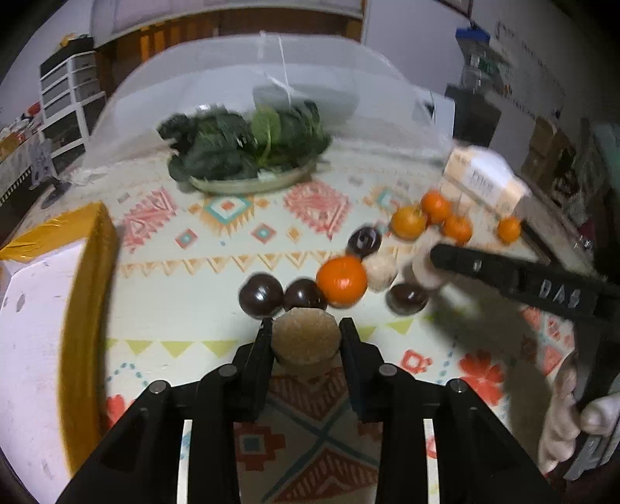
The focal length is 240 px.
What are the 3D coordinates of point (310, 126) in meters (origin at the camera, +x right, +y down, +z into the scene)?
(0.003, -0.174, 0.269)

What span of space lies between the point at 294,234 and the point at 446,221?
0.16m

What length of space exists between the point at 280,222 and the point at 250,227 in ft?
0.09

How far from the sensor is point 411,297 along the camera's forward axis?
5.97 inches

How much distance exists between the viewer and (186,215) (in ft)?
0.70

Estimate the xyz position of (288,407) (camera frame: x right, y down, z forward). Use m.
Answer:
(-0.011, 0.082, 0.117)

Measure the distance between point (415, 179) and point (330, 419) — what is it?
0.33 metres

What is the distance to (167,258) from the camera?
0.579ft

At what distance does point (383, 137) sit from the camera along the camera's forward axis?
345 mm

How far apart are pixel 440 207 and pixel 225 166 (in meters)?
0.23

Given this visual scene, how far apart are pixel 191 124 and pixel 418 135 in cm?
35.4

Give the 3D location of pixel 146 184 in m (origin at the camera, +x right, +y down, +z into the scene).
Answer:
(-0.213, -0.104, 0.250)

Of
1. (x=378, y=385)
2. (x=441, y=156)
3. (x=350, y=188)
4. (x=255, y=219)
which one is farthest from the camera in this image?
(x=441, y=156)

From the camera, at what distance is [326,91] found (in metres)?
0.34

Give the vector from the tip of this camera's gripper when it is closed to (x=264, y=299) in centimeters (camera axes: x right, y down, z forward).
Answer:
(-2.6, -1.3, 0.9)

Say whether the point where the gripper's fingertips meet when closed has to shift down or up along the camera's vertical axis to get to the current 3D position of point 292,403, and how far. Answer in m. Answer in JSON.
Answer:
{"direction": "down", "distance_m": 0.045}

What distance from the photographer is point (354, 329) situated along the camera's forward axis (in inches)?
4.29

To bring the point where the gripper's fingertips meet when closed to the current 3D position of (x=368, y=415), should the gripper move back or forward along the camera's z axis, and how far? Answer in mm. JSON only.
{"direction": "back", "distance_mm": 65}

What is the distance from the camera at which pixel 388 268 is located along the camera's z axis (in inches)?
6.58

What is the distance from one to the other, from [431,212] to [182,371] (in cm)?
26.5

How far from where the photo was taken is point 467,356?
5.61 inches

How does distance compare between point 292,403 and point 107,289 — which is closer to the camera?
point 292,403

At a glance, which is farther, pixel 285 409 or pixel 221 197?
pixel 221 197

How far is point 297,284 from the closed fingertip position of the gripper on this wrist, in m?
0.03

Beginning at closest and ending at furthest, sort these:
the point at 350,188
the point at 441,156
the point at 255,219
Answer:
the point at 255,219 → the point at 350,188 → the point at 441,156

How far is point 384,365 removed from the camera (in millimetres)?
79
